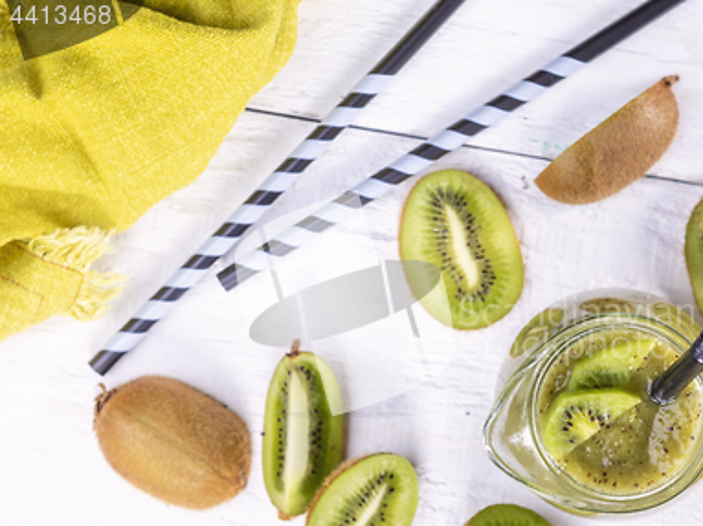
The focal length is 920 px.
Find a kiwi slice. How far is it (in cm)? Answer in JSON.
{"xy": [300, 431], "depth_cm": 39.0}
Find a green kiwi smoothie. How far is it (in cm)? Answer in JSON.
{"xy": [615, 413], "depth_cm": 29.8}
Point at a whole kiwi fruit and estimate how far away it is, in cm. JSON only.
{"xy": [173, 442], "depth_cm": 38.6}
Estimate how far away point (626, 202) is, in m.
0.39
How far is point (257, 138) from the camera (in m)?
0.40
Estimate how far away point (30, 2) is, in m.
0.35
